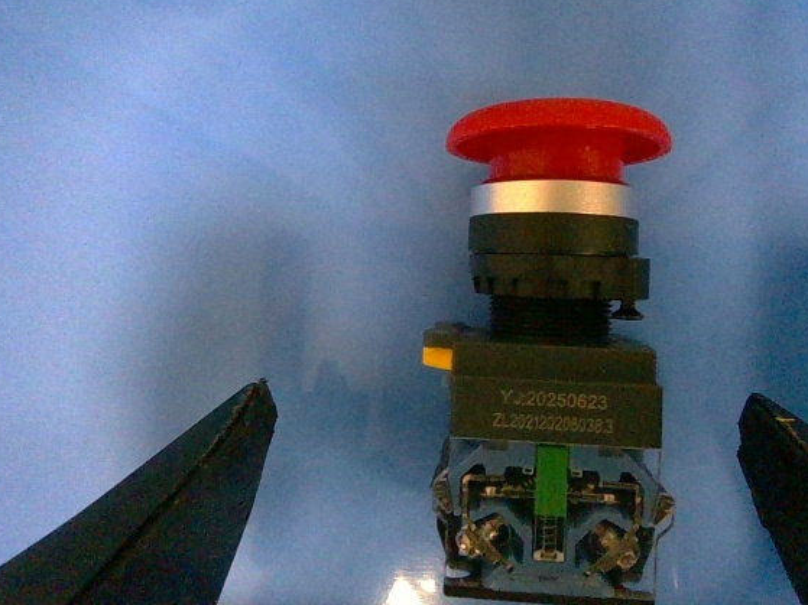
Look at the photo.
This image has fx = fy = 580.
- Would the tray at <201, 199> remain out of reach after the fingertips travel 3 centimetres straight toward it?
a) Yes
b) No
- a) Yes
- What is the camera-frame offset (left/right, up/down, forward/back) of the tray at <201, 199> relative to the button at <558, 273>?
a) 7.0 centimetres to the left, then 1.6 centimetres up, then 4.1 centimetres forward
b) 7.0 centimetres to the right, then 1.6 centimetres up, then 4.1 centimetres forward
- a) 7.0 centimetres to the left, then 1.6 centimetres up, then 4.1 centimetres forward
